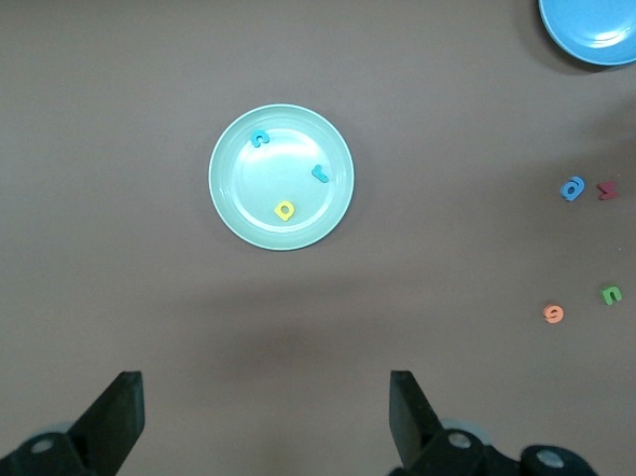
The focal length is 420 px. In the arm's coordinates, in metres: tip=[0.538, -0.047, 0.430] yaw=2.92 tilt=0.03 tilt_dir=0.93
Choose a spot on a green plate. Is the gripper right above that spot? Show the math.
Green plate: at (280, 164)
Spot straight below the gripper: (290, 232)
Offset right in the image ≈ -0.013 m
Offset up in the image ≈ 0.095 m
Image right, in the arm's axes = (cos(yaw), sin(yaw)) = (cos(2.92), sin(2.92)) = (-0.976, 0.220)
Image up, in the arm's axes = (-sin(yaw), cos(yaw)) = (-0.220, -0.976)
Move = offset right * image right + offset up * image up = -0.013 * (-0.976, 0.220) + 0.095 * (-0.220, -0.976) = (-0.008, -0.096) m
Goal = tip + move = (0.538, -0.047) + (-0.008, -0.096) = (0.530, -0.143) m
Distance to move = sqrt((-0.008)^2 + (-0.096)^2) = 0.096 m
Lined up (within 0.02 m)? 0.096 >= 0.02, so no
